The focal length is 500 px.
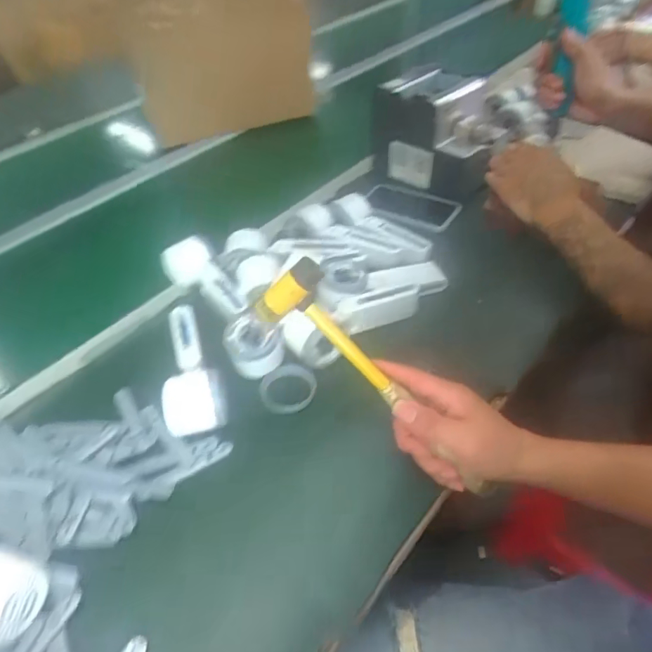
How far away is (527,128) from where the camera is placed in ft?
3.084

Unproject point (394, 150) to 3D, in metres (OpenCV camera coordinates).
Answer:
(0.111, -0.285, 0.803)

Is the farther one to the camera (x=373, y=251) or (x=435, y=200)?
(x=435, y=200)

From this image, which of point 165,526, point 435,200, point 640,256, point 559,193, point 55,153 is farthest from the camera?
point 55,153

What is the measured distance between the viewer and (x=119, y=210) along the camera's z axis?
1.003 m

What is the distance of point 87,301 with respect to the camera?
3.789ft

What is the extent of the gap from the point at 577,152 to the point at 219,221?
747mm

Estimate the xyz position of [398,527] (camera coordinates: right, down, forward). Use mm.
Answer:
(63, 177, 433)

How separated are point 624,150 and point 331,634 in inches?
35.41

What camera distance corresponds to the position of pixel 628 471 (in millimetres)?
411

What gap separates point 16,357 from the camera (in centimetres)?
115.7

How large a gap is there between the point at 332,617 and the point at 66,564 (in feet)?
0.716

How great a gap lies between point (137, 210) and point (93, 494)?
0.722m

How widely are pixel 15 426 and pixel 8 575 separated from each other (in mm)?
179

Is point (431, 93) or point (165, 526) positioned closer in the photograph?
point (165, 526)

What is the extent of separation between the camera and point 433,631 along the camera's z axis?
442 millimetres

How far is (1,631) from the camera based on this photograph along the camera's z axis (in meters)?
0.361

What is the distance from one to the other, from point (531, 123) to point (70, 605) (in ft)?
3.302

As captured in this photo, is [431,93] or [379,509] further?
[431,93]

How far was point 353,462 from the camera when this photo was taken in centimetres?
47.9

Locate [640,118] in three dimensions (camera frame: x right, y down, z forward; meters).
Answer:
(0.462, -0.305, 0.727)

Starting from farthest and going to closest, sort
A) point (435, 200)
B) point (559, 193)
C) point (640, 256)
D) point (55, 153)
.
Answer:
point (55, 153), point (435, 200), point (559, 193), point (640, 256)

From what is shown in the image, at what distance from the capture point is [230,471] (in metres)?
0.471
